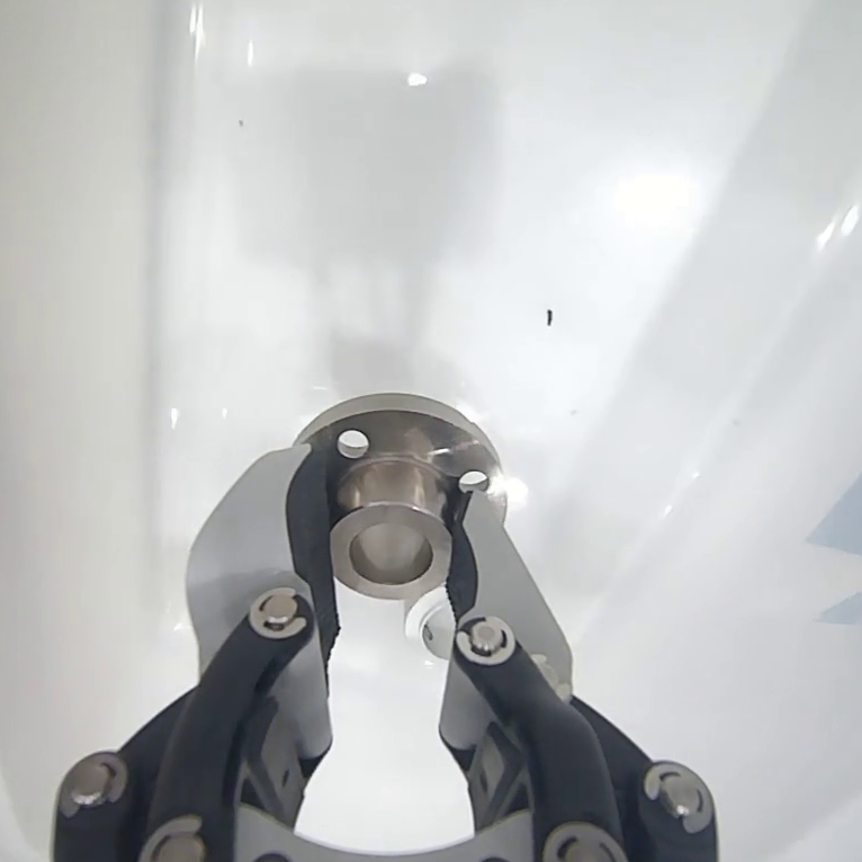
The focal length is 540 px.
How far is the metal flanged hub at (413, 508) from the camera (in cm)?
13.2
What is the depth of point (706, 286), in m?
0.14
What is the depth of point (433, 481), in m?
0.12
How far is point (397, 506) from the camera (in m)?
0.12
